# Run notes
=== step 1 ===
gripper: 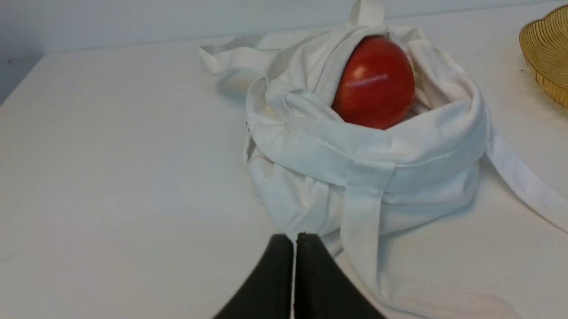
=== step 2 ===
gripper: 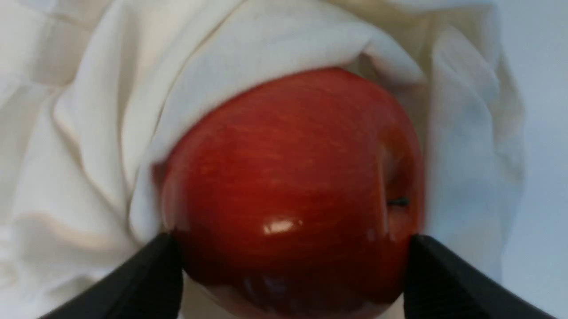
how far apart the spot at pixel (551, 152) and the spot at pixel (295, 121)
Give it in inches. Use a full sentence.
The distance from the spot at pixel (551, 152) to the spot at pixel (295, 121) is 6.9 inches.
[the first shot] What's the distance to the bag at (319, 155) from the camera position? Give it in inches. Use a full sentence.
The range from the camera to the bag at (319, 155) is 10.3 inches.
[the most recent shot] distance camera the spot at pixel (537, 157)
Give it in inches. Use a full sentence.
As far as I can tell, the spot at pixel (537, 157) is 8.1 inches from the camera.
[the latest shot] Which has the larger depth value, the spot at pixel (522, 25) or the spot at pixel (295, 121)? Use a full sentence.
Of the pair the spot at pixel (522, 25) and the spot at pixel (295, 121), the one farther out is the spot at pixel (522, 25).
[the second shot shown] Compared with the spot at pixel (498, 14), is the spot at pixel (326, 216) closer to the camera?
yes
